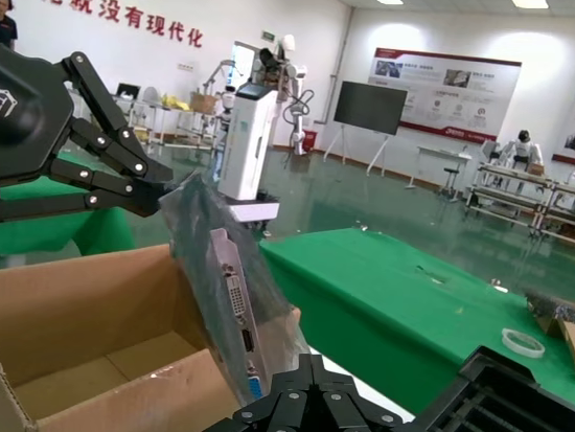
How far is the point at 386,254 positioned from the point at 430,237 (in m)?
3.356

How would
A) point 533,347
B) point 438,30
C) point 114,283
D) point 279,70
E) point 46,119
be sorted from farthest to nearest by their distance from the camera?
1. point 438,30
2. point 279,70
3. point 533,347
4. point 114,283
5. point 46,119

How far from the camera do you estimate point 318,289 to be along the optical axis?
1.078 metres

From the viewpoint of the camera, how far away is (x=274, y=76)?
329.0cm

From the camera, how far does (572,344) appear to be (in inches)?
36.12

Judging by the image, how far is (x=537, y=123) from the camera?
6.320 m

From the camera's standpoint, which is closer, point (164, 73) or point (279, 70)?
point (279, 70)

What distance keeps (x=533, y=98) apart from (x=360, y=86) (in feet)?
9.254

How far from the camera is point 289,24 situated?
280.83 inches

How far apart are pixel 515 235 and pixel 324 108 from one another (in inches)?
173.48

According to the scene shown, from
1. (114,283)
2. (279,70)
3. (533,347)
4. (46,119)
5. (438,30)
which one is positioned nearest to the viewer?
(46,119)

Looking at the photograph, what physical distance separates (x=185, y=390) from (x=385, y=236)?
1.313m

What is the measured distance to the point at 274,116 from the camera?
136.05 inches

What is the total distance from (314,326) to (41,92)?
0.958 m

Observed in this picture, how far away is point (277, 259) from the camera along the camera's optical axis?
1.168 m

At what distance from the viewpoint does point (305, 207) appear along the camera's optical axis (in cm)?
463.5

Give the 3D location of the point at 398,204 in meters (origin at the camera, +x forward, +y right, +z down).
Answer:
(5.672, 1.540, -0.158)

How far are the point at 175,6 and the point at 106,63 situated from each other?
51.20 inches

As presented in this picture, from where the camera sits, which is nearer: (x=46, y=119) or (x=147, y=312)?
(x=46, y=119)

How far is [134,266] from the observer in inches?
22.73

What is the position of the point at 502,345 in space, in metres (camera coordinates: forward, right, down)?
(0.934, 0.493, 0.298)

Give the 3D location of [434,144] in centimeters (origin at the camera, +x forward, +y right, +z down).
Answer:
(717.8, 258.0, -124.8)
